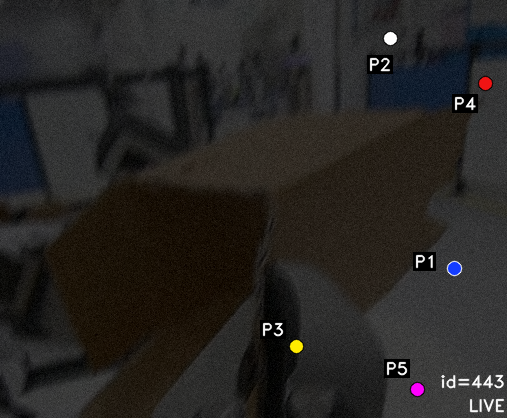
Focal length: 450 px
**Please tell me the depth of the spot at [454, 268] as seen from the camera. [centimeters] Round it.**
240 centimeters

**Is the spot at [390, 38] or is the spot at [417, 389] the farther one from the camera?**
the spot at [390, 38]

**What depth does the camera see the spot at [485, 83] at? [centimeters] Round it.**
334 centimeters

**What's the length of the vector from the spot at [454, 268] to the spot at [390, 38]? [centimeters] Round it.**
233 centimeters

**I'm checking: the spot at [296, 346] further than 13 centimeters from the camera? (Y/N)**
N

